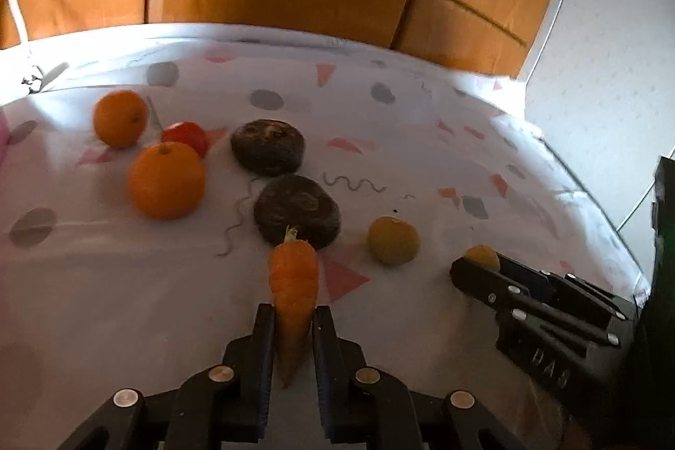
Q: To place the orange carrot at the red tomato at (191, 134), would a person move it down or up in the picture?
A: up
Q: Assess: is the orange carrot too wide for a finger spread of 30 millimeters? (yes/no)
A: no
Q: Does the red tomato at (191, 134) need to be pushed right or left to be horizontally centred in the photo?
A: right
